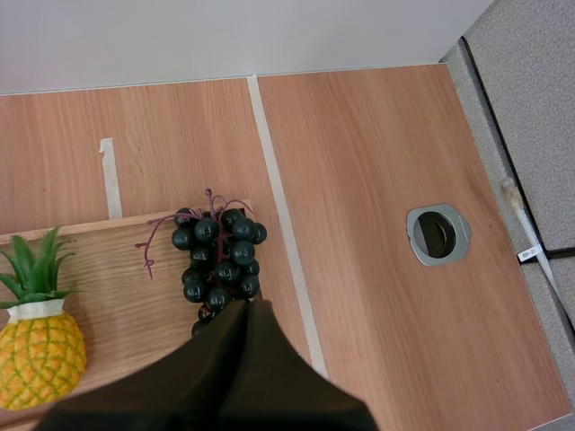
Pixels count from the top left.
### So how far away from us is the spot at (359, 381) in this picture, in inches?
13.6 in

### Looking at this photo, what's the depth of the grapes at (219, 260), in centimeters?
30.0 cm

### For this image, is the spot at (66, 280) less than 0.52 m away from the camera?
Yes

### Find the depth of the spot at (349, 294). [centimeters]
36.6 cm

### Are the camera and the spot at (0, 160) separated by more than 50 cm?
No

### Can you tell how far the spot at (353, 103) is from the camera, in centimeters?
42.2 cm

